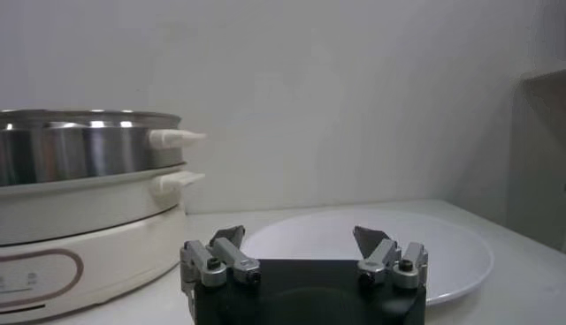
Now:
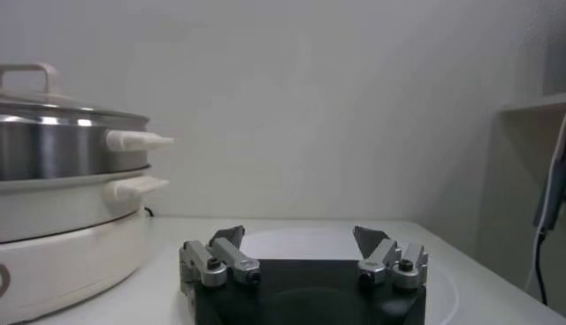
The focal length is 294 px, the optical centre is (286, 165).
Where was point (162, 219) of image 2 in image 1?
[194, 216]
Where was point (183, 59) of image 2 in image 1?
[200, 61]
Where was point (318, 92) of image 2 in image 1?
[333, 79]
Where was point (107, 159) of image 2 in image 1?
[150, 156]
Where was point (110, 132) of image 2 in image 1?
[152, 131]
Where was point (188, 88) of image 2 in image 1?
[208, 88]
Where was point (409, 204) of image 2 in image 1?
[434, 181]
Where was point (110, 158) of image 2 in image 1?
[152, 155]
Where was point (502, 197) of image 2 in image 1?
[529, 166]
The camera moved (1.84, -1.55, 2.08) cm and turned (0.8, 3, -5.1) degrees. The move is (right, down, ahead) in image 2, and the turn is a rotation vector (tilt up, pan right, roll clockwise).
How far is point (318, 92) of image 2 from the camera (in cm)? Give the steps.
In image 1: (333, 79)
Lens distortion: small
Without the rotation = (333, 79) rotated by (-0.8, -3, 5.1) degrees = (324, 88)
Shift in x = 324 − 318 = 6 px, too small to triangulate
Depth ≈ 68.1 cm
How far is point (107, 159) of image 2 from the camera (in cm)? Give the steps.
In image 1: (150, 156)
Lens distortion: small
Without the rotation = (150, 156) rotated by (-0.8, -3, 5.1) degrees = (132, 147)
Shift in x = 132 − 107 = 25 px
Pixels from centre = 132 − 286 = -154 px
Depth = (focal length × move right − pixels from centre × move ahead) / shift = (294 × 1.84 − (-154) × 2.08) / 25 = (540.96 − (-320.32)) / 25 = 861.28 / 25 = 34.5 cm
